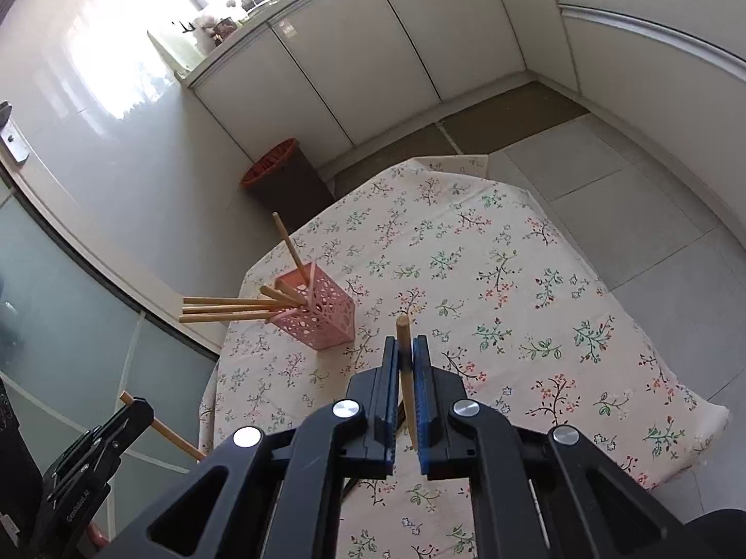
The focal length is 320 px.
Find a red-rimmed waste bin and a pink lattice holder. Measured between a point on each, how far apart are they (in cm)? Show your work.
Red-rimmed waste bin: pixel (281, 181), depth ≈ 99.5 cm
Pink lattice holder: pixel (324, 323), depth ≈ 38.4 cm
Offset across the image ≈ 49.0 cm
Depth offset = 99.5 − 38.4 = 61.1 cm
Straight-line distance = √(offset across the image² + depth offset²) = √(49.0² + 61.1²) = 78.3 cm
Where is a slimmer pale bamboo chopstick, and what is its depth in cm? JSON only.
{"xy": [175, 439], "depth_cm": 15.2}
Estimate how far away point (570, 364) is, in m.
0.28
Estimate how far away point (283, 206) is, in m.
1.08
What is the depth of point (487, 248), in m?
0.41
